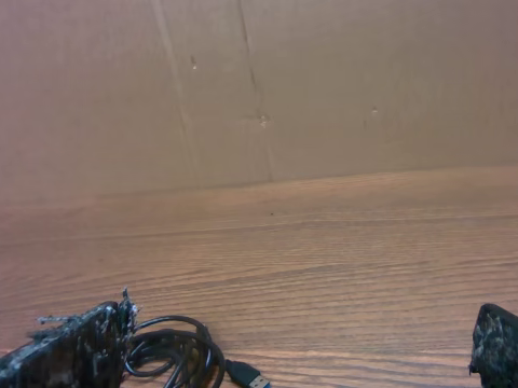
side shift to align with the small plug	5.8 centimetres left
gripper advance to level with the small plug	12.9 centimetres
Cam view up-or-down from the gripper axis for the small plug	Down
